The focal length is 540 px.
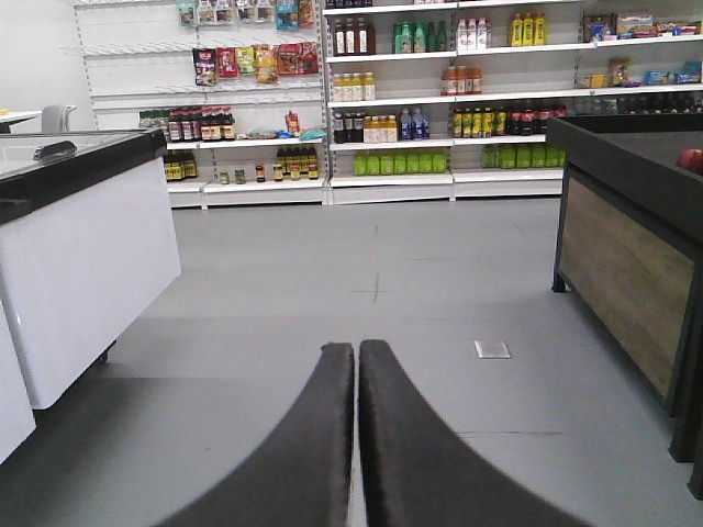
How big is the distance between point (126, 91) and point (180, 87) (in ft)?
1.38

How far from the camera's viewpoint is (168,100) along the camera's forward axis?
4212 millimetres

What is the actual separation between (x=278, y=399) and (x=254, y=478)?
177.2cm

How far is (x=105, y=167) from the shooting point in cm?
145.3

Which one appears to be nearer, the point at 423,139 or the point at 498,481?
the point at 498,481

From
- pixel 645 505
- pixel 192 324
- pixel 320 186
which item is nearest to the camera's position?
pixel 645 505

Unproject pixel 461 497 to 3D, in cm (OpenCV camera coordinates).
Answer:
(1.3, 2.9, 6.4)

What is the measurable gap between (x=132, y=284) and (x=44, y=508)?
60.9 cm

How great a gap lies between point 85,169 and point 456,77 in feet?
9.93

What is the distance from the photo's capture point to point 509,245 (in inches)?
118.48

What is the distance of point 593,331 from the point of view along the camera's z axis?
6.818 feet

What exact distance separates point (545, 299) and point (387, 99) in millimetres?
2041

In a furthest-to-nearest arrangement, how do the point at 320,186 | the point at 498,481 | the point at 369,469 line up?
the point at 320,186 > the point at 369,469 > the point at 498,481

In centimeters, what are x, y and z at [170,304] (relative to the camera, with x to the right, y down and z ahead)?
(-81.2, 26.9, 250.7)

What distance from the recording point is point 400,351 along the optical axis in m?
2.00

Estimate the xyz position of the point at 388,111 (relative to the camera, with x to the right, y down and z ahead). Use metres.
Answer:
(0.301, -1.009, 4.070)

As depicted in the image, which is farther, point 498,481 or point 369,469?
point 369,469

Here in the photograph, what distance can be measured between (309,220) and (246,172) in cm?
91.1

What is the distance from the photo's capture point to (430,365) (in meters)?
1.91

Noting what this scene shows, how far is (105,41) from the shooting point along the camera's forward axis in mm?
4114

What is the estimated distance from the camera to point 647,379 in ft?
5.15

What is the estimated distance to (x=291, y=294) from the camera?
2.53 m

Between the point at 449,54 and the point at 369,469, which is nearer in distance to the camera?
the point at 369,469
